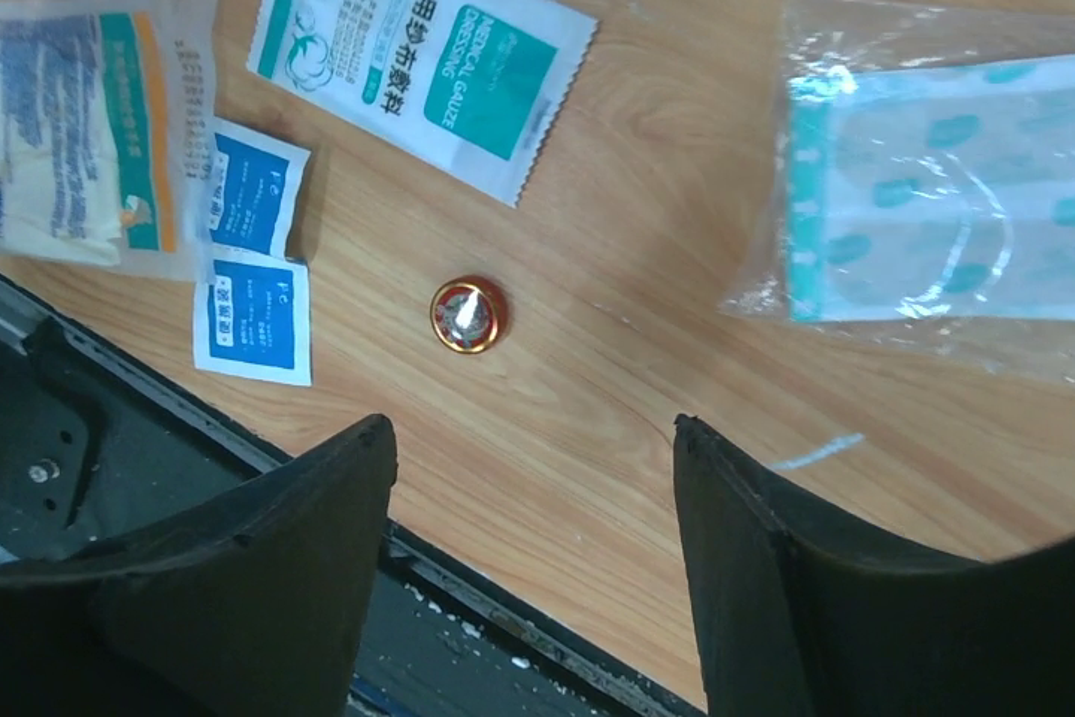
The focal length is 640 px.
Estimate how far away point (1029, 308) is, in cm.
17.2
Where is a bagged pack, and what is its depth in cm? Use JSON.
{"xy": [72, 81], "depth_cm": 22.6}
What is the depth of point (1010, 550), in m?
0.20
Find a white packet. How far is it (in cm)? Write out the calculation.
Position in the image: (262, 165)
Edge pixels: (239, 249), (264, 135)
Size in the image = √((264 - 239)² + (249 - 135)²) = 117 px
True size ≈ 4.0 cm
Depth = focal length × true size / size in the image = 640 × 4.0 / 117 = 21.9 cm
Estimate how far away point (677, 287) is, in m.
0.20
